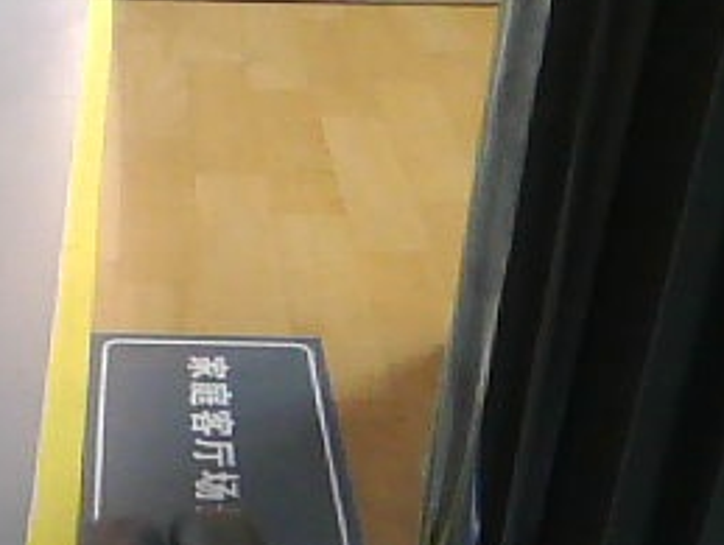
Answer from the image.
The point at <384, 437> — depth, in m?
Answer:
1.66
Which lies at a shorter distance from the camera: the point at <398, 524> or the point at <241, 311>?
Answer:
point at <398, 524>
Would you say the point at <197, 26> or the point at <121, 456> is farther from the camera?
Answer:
point at <197, 26>
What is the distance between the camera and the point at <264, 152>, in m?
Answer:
2.30
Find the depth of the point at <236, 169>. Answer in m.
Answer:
2.24
